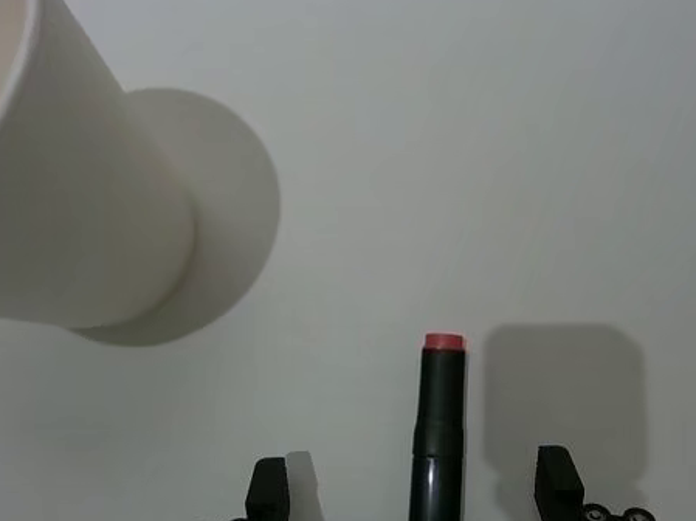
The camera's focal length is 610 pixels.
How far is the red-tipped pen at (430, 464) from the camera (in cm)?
17.4
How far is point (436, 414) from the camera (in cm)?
18.0
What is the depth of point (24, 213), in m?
0.115
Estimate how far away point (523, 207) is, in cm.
21.1
